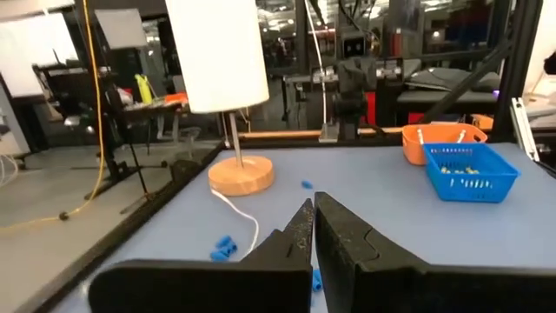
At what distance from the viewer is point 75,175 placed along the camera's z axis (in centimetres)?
302.2

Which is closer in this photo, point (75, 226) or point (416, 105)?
point (416, 105)

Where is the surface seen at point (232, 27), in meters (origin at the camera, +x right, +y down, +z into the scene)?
(-0.077, -0.212, 0.449)

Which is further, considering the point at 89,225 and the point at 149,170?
the point at 149,170

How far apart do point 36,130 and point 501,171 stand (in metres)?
4.819

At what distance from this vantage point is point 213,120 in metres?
2.833

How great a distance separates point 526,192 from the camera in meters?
0.471

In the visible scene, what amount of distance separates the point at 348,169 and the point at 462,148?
228mm

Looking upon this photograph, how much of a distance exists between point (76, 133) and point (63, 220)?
2068 mm

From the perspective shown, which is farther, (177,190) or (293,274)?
(177,190)

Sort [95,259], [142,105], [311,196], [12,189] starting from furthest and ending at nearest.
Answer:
[12,189]
[142,105]
[311,196]
[95,259]

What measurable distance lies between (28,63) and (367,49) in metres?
3.994

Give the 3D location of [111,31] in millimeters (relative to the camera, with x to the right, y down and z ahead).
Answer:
(-1622, -1226, 2675)

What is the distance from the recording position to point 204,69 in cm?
46.9

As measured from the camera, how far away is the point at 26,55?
10.033 ft

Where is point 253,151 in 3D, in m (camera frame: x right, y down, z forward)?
(-0.076, -0.022, 0.788)

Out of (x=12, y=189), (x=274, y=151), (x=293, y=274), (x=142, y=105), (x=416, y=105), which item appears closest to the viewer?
(x=293, y=274)

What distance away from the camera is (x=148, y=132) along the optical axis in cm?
339.2

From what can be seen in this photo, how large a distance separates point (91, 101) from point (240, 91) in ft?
6.975

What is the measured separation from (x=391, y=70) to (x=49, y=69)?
244.1cm

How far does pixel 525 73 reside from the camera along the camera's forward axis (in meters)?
0.609

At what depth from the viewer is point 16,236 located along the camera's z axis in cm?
198.9

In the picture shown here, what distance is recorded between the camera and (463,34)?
3.076 meters
